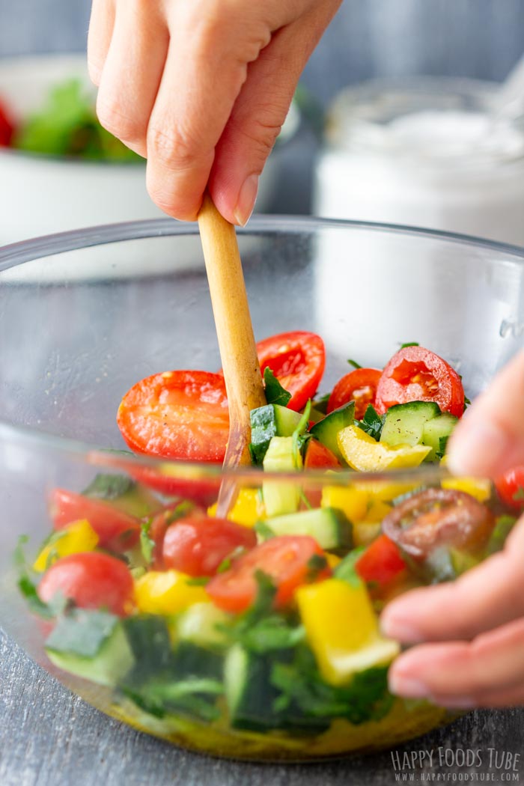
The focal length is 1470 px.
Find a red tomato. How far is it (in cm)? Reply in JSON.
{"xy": [272, 564], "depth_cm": 49.9}
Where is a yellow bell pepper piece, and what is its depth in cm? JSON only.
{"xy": [343, 629], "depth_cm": 49.5}
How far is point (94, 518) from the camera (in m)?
0.52
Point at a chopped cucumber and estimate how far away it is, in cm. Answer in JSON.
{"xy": [316, 527], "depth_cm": 50.1}
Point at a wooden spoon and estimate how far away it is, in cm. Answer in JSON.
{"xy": [231, 337], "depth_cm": 65.1}
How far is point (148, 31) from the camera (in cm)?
57.0
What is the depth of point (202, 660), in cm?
50.5
